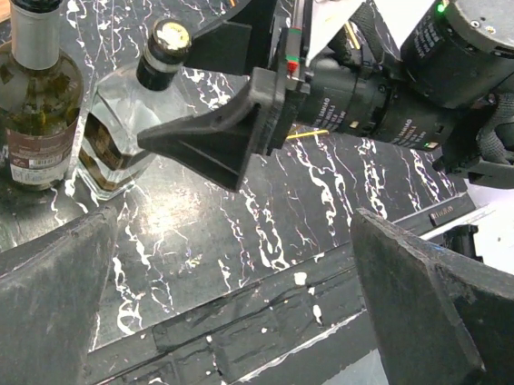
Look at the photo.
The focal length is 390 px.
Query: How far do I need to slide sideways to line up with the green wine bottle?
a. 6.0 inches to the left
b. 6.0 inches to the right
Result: a.
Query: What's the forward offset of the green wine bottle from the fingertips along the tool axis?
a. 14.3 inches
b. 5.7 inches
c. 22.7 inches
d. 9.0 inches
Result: b.
